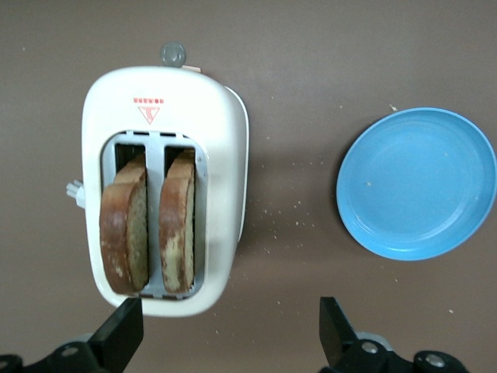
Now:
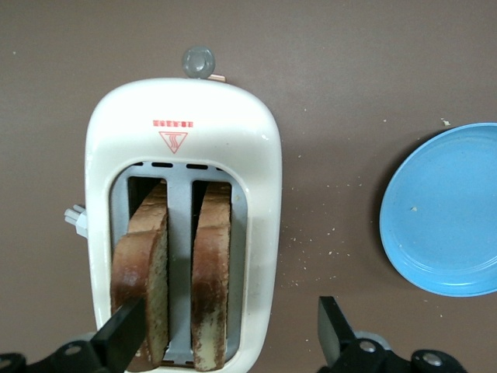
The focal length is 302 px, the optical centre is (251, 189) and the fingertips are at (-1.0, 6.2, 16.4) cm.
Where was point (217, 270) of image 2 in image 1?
[177, 205]
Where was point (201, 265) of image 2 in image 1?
[165, 201]
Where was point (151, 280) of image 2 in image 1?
[130, 217]
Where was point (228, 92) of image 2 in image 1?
[191, 76]
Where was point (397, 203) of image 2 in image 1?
[354, 179]
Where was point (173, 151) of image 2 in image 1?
[149, 122]
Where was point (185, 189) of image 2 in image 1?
[160, 153]
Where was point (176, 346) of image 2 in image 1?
[154, 282]
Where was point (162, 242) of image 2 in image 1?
[141, 193]
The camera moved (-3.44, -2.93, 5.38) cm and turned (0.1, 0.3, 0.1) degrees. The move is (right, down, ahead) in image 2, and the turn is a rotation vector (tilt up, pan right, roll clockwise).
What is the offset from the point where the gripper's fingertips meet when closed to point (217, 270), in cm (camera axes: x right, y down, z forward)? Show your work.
In image 1: (177, 205)
Lens distortion: small
Corrected for the turn = (177, 205) rotated by (-0.1, -0.3, -0.1) degrees = (175, 206)
Shift in y = 206 - 270 = -64 px
Pixels from centre = 206 - 189 = 17 px
Depth = (focal length * move down - pixels from centre * move ahead) / shift = (302 * (-2.93) - 17 * 5.38) / (-64) = (-884.86 - 91.46) / (-64) = -976.32 / (-64) = 15.3 cm
Right of the camera = (x - centre x) * depth / focal length = (217 - 251) * 15.3 / 302 = -1.7 cm
Down from the camera = (y - centre y) * depth / focal length = (270 - 189) * 15.3 / 302 = 4.1 cm
From the fingertips = (right, down, depth) - fingertips = (-1.7, 4.1, 15.3) - (-1.0, 6.2, 16.4) = (-0.7, -2.1, -1.1) cm
Between the fingers? no
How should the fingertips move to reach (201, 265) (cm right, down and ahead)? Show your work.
In image 1: (165, 201)
Lens distortion: small
Corrected for the turn = (165, 201) rotated by (-0.1, -0.3, -0.1) degrees = (163, 202)
Shift in y = 202 - 265 = -63 px
Pixels from centre = 202 - 189 = 13 px
Depth = (focal length * move down - pixels from centre * move ahead) / shift = (302 * (-2.93) - 13 * 5.38) / (-63) = (-884.86 - 69.94) / (-63) = -954.8 / (-63) = 15.2 cm
Right of the camera = (x - centre x) * depth / focal length = (201 - 251) * 15.2 / 302 = -2.5 cm
Down from the camera = (y - centre y) * depth / focal length = (265 - 189) * 15.2 / 302 = 3.8 cm
From the fingertips = (right, down, depth) - fingertips = (-2.5, 3.8, 15.2) - (-1.0, 6.2, 16.4) = (-1.5, -2.4, -1.2) cm
Between the fingers? no
